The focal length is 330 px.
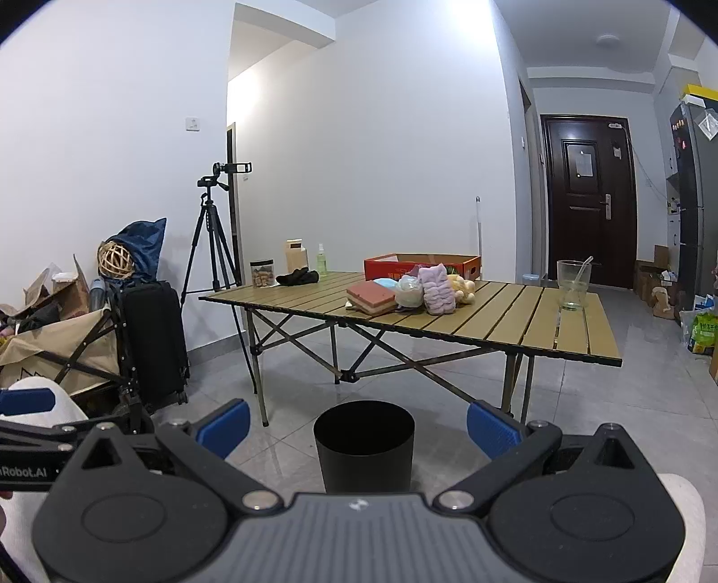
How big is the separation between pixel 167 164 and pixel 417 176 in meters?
1.643

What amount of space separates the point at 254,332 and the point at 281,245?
2317 mm

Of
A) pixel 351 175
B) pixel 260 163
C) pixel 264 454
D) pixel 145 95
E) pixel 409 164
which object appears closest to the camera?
pixel 264 454

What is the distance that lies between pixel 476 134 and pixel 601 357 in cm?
197.4

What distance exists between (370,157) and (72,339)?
230.3 cm

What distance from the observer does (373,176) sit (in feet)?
7.848

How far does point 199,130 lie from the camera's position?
154.7 cm

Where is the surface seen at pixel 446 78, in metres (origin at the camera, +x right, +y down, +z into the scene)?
(0.611, -1.719, 1.811)

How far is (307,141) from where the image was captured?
267.9 centimetres

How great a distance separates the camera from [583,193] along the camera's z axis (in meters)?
3.253

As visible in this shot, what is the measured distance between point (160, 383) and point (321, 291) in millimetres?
815

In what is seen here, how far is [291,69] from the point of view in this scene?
2.560 meters

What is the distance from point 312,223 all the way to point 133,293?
6.664 ft

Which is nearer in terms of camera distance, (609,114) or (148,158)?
(148,158)

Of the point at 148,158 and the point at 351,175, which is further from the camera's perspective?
the point at 351,175

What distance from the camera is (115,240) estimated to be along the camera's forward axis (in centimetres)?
120.9

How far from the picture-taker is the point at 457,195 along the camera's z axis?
205.5 centimetres

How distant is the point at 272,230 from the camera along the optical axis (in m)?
3.254

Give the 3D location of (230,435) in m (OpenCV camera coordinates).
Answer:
(-0.046, 0.040, 0.108)

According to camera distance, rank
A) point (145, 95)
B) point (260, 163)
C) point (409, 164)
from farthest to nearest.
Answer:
1. point (260, 163)
2. point (409, 164)
3. point (145, 95)

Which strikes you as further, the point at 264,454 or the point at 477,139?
the point at 477,139

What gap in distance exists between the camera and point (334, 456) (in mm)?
621

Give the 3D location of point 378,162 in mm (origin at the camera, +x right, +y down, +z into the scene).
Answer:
(149, -1231, 2324)
